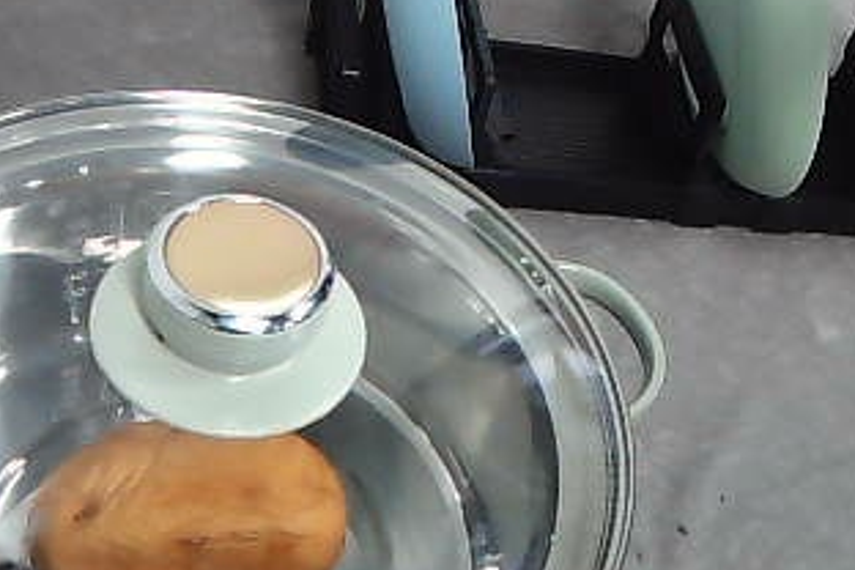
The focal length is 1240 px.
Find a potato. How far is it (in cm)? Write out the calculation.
Position in the image: (163, 522)
Edge pixels: (37, 516), (344, 525)
Size in the image = sqrt((344 - 37)^2 + (525 - 516)^2) = 307 px
Actual size: about 9.0 cm
Distance from the camera = focal length * actual size / size in the image = 1240 * 9.0 / 307 = 36.4 cm
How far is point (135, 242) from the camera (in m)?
0.427
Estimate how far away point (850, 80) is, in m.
0.744
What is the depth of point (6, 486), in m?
0.420
